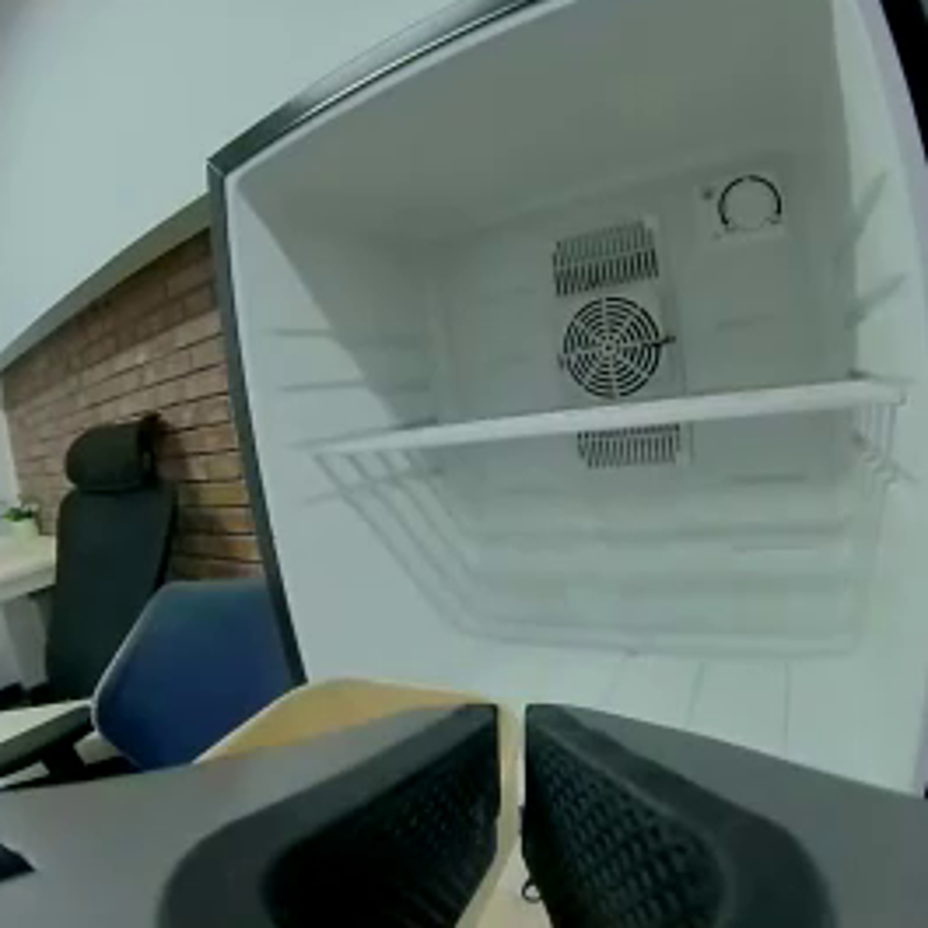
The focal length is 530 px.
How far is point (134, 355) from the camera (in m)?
1.192
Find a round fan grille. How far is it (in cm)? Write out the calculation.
Pixel: (614, 344)
Edges: (562, 348), (660, 348)
Apparent size = 660 - 562 = 98 px
Real size ≈ 8.2 cm
Depth = focal length * real size / apparent size = 530 * 8.2 / 98 = 44.3 cm
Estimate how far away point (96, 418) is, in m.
1.355
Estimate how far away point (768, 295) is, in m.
0.369
